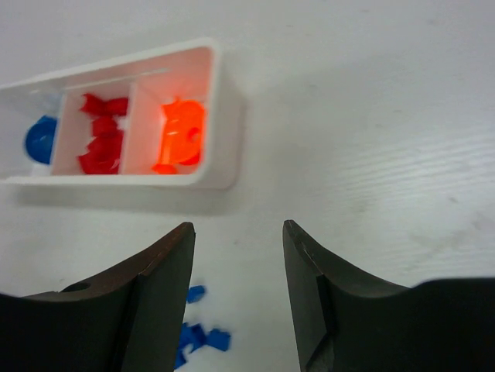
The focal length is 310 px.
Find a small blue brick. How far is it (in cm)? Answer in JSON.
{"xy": [219, 340], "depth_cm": 21.8}
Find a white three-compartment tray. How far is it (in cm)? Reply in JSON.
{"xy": [186, 70], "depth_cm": 22.6}
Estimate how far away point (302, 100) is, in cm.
23.2
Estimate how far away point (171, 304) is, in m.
0.104
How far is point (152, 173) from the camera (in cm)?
26.4
